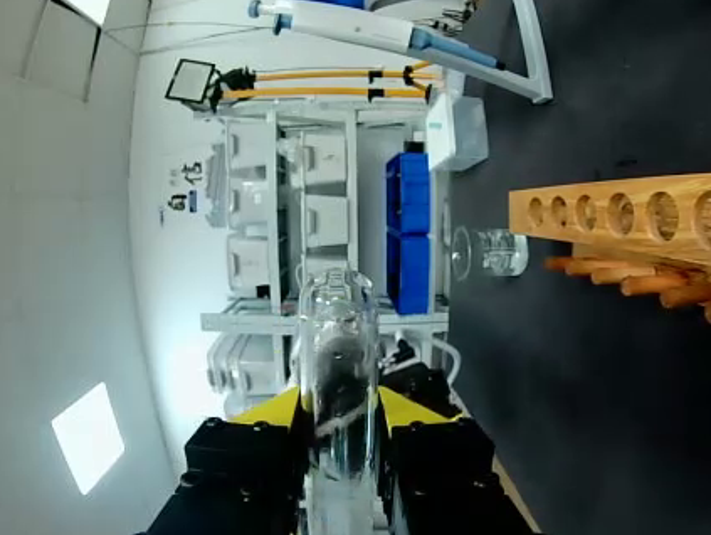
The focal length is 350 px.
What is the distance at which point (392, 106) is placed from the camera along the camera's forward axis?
1.716m

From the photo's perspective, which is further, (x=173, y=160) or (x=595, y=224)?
(x=173, y=160)

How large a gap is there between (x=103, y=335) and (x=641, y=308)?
2676 mm

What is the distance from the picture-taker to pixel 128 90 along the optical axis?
6.810 feet

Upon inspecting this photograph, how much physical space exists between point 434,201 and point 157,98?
7.159ft

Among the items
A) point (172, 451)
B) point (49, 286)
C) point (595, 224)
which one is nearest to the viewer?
point (595, 224)

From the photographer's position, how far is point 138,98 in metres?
2.177

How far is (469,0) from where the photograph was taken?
2024mm

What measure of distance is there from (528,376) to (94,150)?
8.493 feet

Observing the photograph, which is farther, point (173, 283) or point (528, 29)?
point (173, 283)

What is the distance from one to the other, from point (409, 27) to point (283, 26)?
0.108m

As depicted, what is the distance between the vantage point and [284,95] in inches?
61.99

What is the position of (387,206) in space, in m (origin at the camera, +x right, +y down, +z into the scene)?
(0.212, -0.405, 2.314)

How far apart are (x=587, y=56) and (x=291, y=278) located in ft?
7.174

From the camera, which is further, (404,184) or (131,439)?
(131,439)

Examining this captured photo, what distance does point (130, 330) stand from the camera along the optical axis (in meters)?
2.322

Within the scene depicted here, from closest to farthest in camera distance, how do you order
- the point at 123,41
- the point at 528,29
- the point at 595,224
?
1. the point at 595,224
2. the point at 528,29
3. the point at 123,41

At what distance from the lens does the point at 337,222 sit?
1.765 metres

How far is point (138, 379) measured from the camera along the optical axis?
2.369 m

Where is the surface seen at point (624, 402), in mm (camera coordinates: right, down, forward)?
(220, 110, 211)

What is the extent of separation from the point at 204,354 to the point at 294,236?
3.852ft

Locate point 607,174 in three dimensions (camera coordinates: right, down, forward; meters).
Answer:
(0.214, -0.077, 0.237)

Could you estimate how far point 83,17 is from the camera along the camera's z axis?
132.4 centimetres
